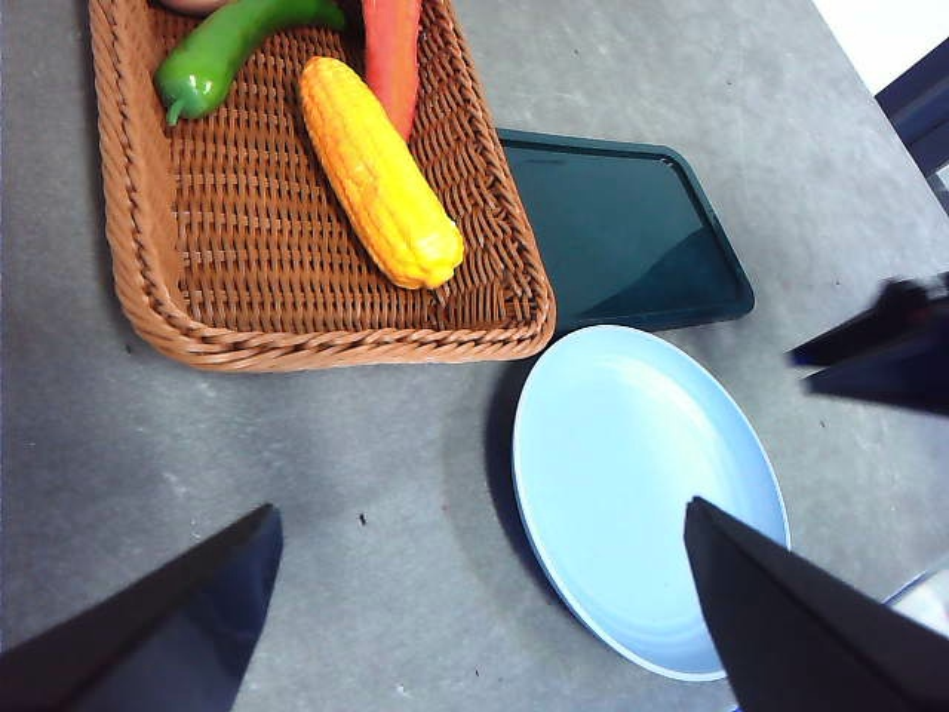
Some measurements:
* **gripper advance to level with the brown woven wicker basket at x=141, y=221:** 0.15 m
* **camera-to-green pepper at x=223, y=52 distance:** 0.34 m
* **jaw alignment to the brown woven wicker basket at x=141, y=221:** Left: 0.13 m, then up: 0.03 m
